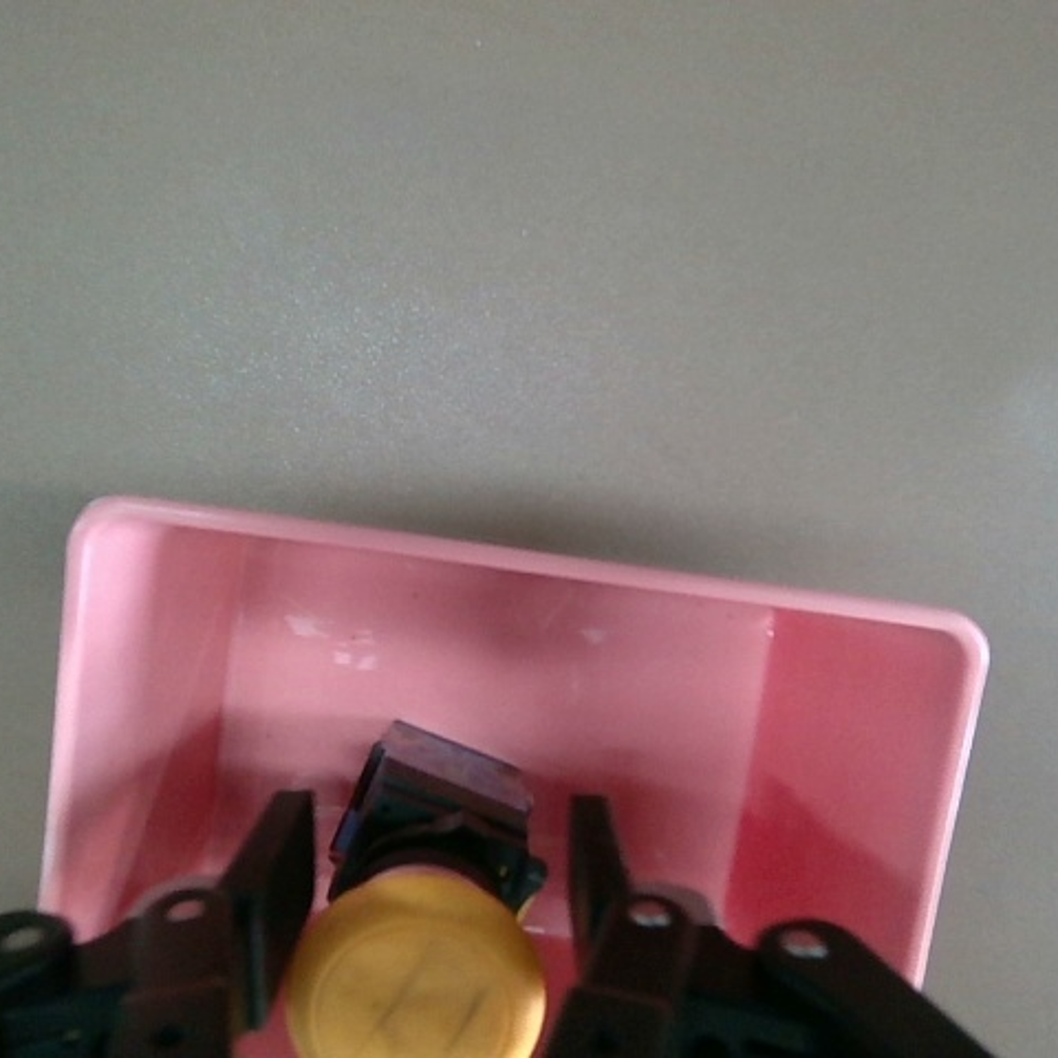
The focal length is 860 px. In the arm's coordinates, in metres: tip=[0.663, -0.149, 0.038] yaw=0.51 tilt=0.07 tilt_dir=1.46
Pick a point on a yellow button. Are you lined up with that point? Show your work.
Yellow button: at (415, 968)
Spot straight below the gripper: (445, 842)
Error right in the picture: about -0.004 m
Error up in the picture: about -0.003 m
Picture right, in the arm's axes = (cos(yaw), sin(yaw)) = (cos(0.51), sin(0.51)) = (0.873, 0.488)
Picture up, in the arm's axes = (-sin(yaw), cos(yaw)) = (-0.488, 0.873)
Move = error right * picture right + error up * picture up = -0.004 * (0.873, 0.488) + (-0.003) * (-0.488, 0.873) = (-0.002, -0.005) m
Target = tip + move = (0.663, -0.149) + (-0.002, -0.005) = (0.661, -0.154) m
Distance to move = sqrt((-0.002)^2 + (-0.005)^2) = 0.005 m
Lined up (within 0.02 m)? 0.005 < 0.02, so yes
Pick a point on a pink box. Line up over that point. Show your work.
Pink box: at (772, 737)
Spot straight below the gripper: (445, 842)
Error right in the picture: about 0.075 m
Error up in the picture: about 0.009 m
Picture right, in the arm's axes = (cos(yaw), sin(yaw)) = (cos(0.51), sin(0.51)) = (0.873, 0.488)
Picture up, in the arm's axes = (-sin(yaw), cos(yaw)) = (-0.488, 0.873)
Move = error right * picture right + error up * picture up = 0.075 * (0.873, 0.488) + 0.009 * (-0.488, 0.873) = (0.061, 0.044) m
Target = tip + move = (0.663, -0.149) + (0.061, 0.044) = (0.724, -0.105) m
Distance to move = sqrt(0.061^2 + 0.044^2) = 0.075 m
Lined up already (within 0.02 m)? 0.075 >= 0.02, so no
